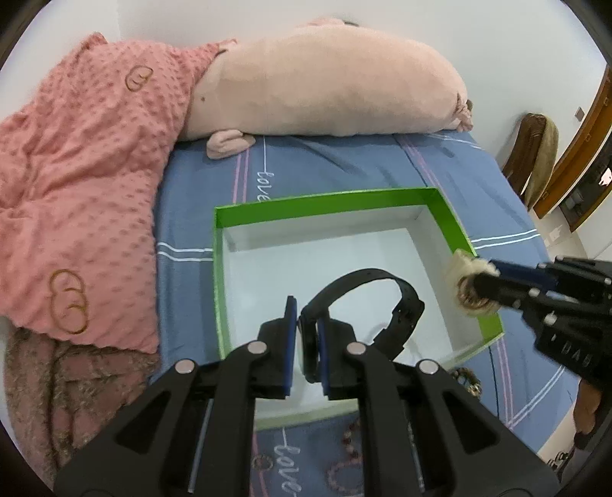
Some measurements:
[request] Does the camera see the spot at pixel [279, 49] from a shorter distance than the spot at pixel [146, 306]? Reply YES or NO.
[reply] NO
[request] which is nearer, the green box at pixel [329, 201] or the spot at pixel [280, 407]
Use a full sentence.
[reply] In the comparison between the green box at pixel [329, 201] and the spot at pixel [280, 407], the closer to the camera is the spot at pixel [280, 407].
[request] Estimate depth: the black watch at pixel [367, 306]. Use a full sentence.
[reply] The distance between the camera and the black watch at pixel [367, 306] comes out to 0.261 meters.
[request] Depth estimate for the spot at pixel [353, 45], please. Use a full sentence.
[reply] Seen from the camera, the spot at pixel [353, 45] lies at a depth of 0.306 meters.
[request] Could you check if the spot at pixel [143, 356] is closer to the camera than 0.3 meters? Reply YES or NO.
[reply] YES
